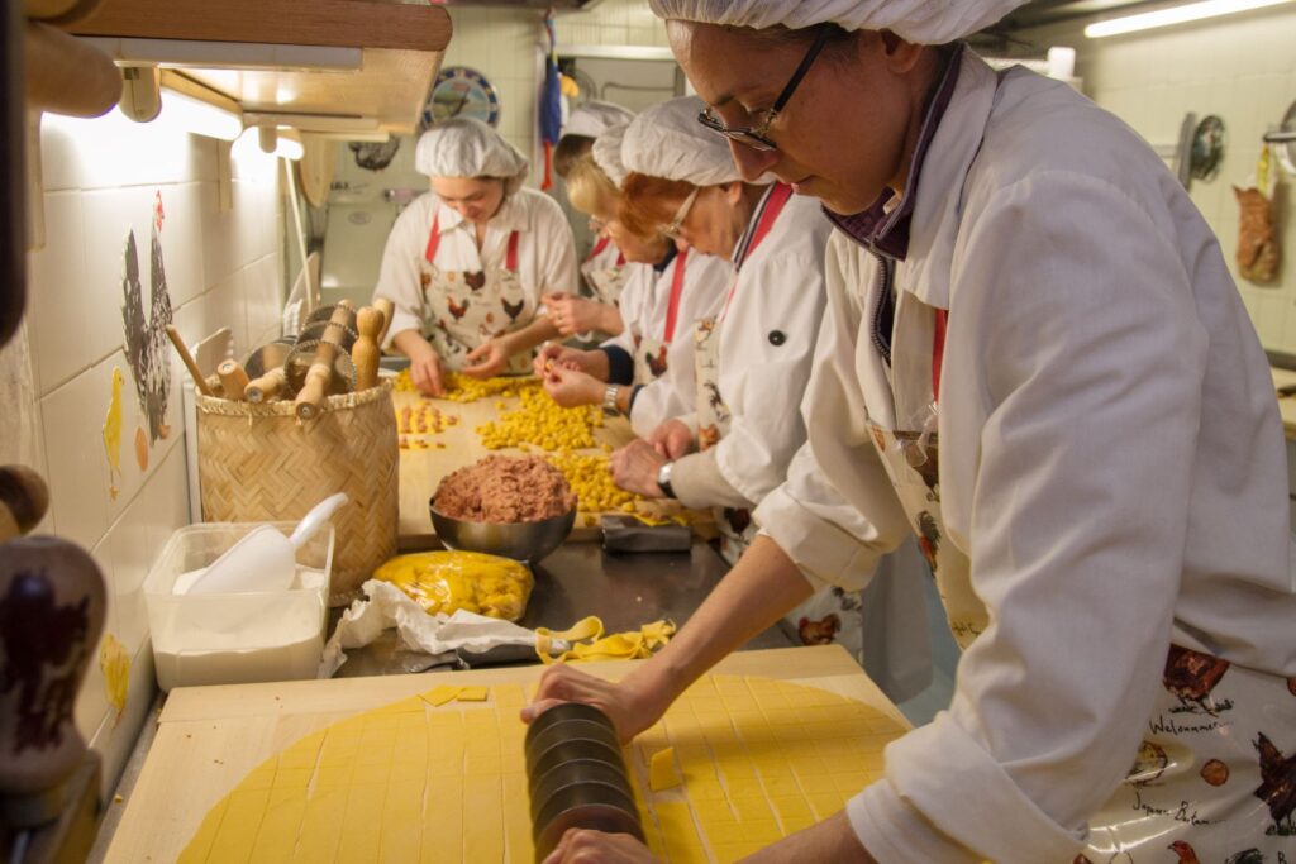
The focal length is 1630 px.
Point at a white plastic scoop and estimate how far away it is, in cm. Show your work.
Position in the image: (260, 557)
Edges: (172, 592), (347, 499)
Apparent span = sqrt((347 - 172)^2 + (592 - 499)^2) = 198 px
Physical span ≈ 24.2 cm
Depth = focal length * physical span / apparent span = 1630 * 24.2 / 198 = 199.2 cm
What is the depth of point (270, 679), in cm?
199.3
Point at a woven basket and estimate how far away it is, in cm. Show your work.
Position in the image: (306, 472)
Edges: (200, 428), (396, 510)
Apparent span = sqrt((396 - 200)^2 + (510 - 428)^2) = 212 px
Physical span ≈ 28.5 cm
Depth = focal length * physical span / apparent span = 1630 * 28.5 / 212 = 219.1 cm
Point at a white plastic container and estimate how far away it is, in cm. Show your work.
Position in the image: (238, 615)
Edges: (149, 621), (327, 606)
Apparent span = sqrt((327 - 149)^2 + (621 - 606)^2) = 179 px
Physical span ≈ 21.7 cm
Depth = focal length * physical span / apparent span = 1630 * 21.7 / 179 = 197.6 cm
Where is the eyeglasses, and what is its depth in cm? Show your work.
Position in the image: (770, 113)
Edges: (732, 141), (834, 32)
Apparent span = sqrt((834 - 732)^2 + (141 - 32)^2) = 149 px
Physical span ≈ 14.5 cm
Depth = focal length * physical span / apparent span = 1630 * 14.5 / 149 = 158.6 cm
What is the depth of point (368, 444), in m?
2.223
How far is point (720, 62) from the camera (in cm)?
154.8
